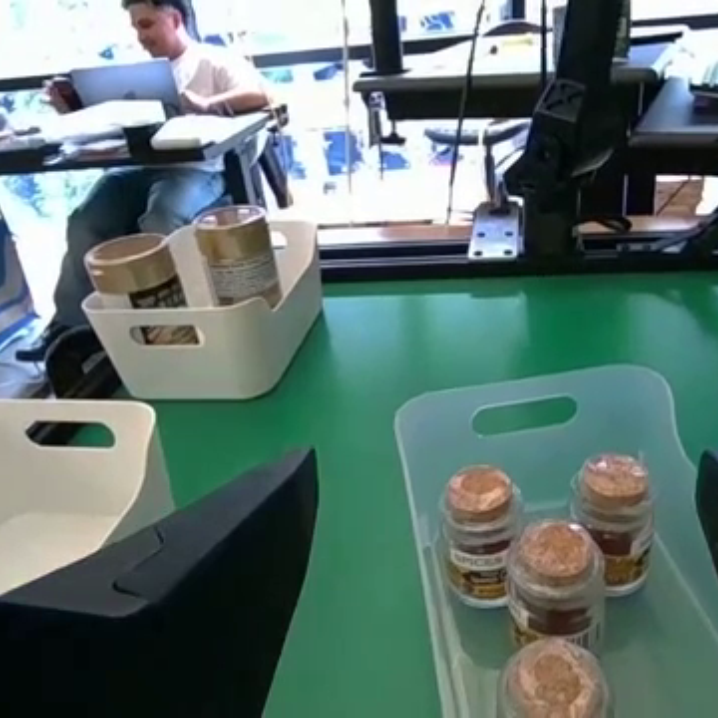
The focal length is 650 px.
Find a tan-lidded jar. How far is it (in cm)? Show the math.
Pixel: (479, 497)
Edges: (469, 604), (486, 465)
Apparent size = √((486 − 469)² + (604 − 465)²) = 140 px
True size ≈ 6.7 cm
Distance = focal length × true size / apparent size = 650 × 6.7 / 140 = 31.1 cm
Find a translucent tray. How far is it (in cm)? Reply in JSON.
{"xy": [679, 661], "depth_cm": 28.4}
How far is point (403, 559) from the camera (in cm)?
34.9
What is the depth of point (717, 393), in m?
0.46
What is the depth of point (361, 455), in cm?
42.9
